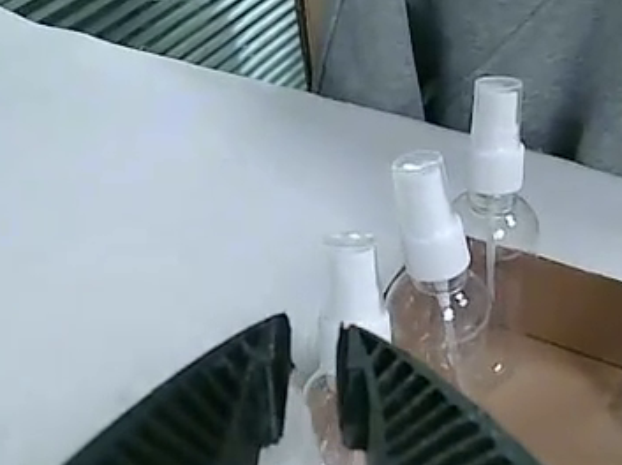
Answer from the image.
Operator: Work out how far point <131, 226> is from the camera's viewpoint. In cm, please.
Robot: 50.1 cm.
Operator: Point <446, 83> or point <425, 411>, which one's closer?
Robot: Point <425, 411>.
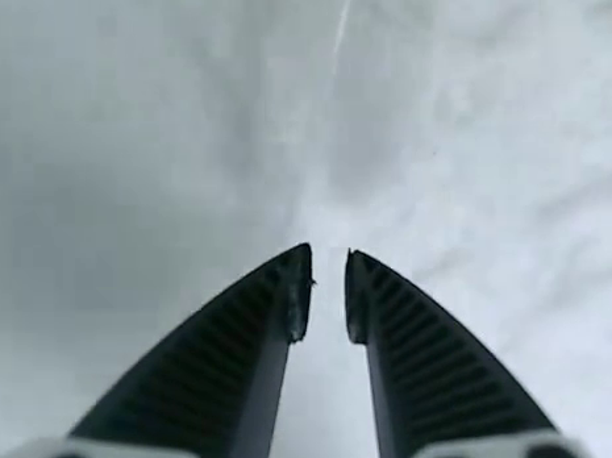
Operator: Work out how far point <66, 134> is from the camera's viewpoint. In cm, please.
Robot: 13.6 cm.
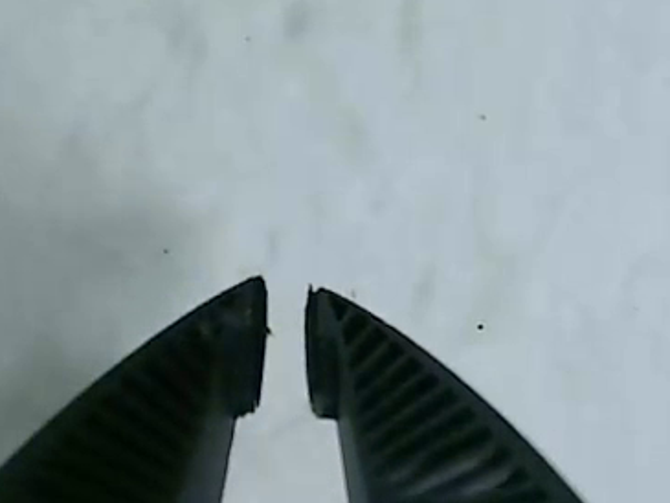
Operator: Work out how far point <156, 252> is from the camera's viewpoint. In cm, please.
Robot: 15.0 cm.
